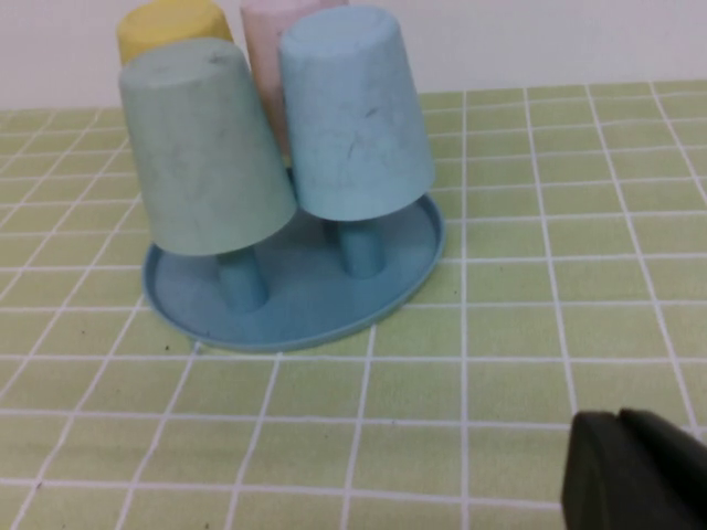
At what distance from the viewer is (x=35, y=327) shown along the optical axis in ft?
1.390

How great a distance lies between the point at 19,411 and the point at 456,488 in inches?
9.49

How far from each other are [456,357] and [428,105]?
0.930 ft

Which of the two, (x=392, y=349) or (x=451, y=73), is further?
(x=451, y=73)

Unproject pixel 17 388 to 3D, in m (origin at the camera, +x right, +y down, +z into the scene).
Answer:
(-0.187, 0.065, 0.385)

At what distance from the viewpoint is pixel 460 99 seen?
56.6 centimetres

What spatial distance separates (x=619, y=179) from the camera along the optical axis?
45.4cm

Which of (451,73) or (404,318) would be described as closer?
(404,318)

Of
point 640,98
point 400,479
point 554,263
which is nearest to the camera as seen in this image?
point 400,479

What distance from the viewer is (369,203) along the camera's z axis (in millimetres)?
333

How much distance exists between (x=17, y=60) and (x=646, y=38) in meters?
0.562

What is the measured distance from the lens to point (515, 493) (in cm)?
29.4

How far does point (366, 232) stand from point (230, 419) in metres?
0.125

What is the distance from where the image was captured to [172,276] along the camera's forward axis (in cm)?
42.7

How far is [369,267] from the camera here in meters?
0.392

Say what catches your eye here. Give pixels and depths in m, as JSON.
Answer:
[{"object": "blue cup stand", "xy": [310, 315], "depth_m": 0.385}, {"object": "sky-blue cup", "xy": [351, 116], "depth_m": 0.308}]

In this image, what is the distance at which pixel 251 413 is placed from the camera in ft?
1.133

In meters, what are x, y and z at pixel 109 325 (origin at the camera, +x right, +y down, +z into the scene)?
(-0.145, 0.031, 0.414)
